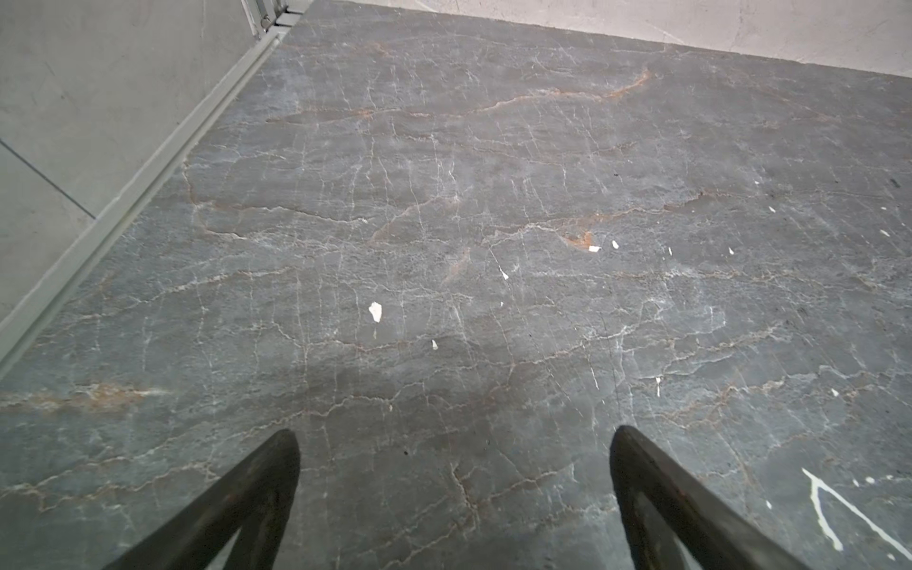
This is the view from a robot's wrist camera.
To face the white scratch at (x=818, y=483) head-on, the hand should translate 153 mm to the right and 48 mm down.
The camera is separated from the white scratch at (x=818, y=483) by 134 mm.
